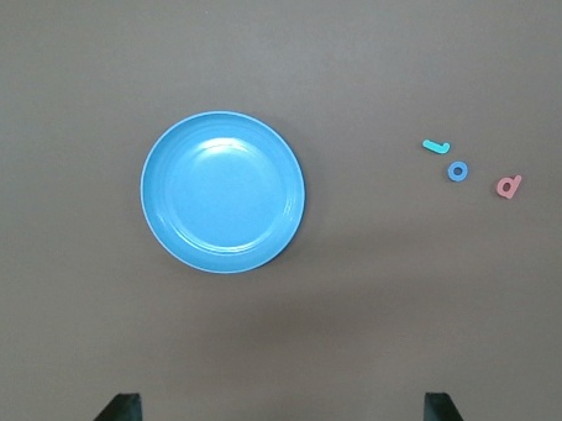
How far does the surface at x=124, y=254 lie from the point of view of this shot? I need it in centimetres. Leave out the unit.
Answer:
62.7
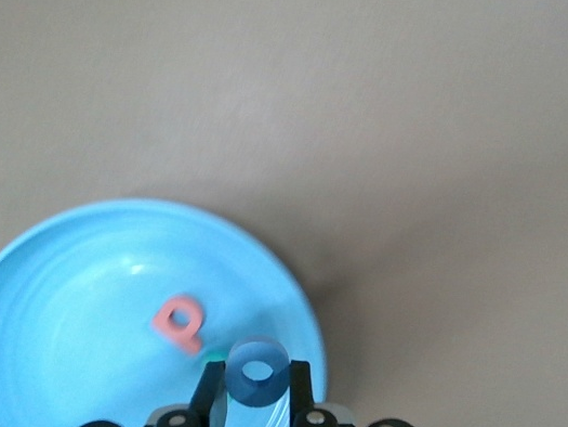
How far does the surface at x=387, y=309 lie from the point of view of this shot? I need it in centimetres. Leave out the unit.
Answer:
24.8
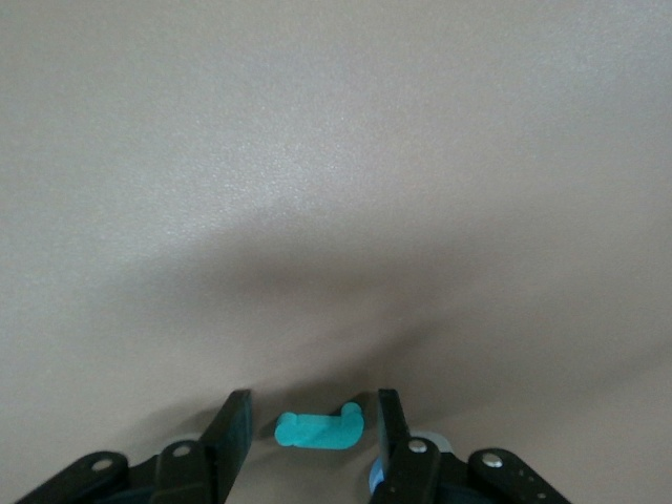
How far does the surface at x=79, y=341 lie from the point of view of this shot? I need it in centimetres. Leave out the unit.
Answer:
14.5
